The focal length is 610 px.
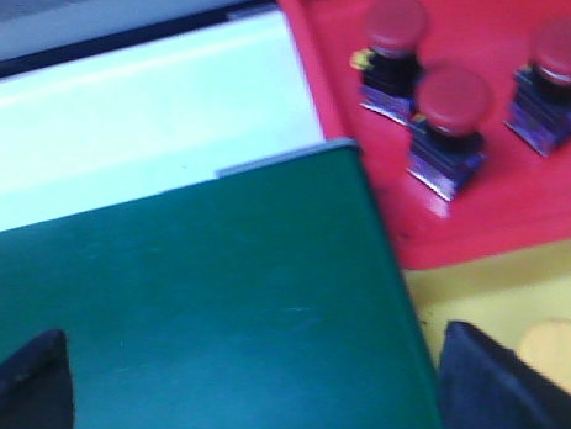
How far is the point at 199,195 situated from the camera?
318 mm

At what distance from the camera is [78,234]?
0.32 metres

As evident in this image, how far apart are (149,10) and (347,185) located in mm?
231

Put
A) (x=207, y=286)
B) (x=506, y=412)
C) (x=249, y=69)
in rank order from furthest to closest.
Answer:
(x=249, y=69), (x=207, y=286), (x=506, y=412)

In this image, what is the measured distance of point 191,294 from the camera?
11.68 inches

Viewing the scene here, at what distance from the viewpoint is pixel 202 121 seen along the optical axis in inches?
16.74

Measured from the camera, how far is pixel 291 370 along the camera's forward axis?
0.28 metres

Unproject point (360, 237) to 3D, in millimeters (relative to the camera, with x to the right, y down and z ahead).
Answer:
(37, 11, 303)

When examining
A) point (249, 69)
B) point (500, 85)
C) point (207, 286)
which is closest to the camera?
point (207, 286)

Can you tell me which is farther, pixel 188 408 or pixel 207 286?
pixel 207 286

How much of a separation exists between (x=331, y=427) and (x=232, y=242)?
3.90 inches

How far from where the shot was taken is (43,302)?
301 mm

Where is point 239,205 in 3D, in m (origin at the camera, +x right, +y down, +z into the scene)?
(-0.024, -0.005, 0.314)

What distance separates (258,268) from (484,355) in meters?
0.20

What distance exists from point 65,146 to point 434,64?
0.868ft

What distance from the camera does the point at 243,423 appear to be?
268mm

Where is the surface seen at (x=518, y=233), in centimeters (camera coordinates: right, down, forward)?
(12.4, 1.0, 33.5)

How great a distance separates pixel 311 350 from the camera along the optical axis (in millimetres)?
280

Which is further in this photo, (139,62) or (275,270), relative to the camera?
(139,62)

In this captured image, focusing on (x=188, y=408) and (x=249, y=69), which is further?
(x=249, y=69)

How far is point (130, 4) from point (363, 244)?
0.26 meters

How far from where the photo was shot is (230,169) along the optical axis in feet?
1.06

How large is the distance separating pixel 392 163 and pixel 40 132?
25.2cm
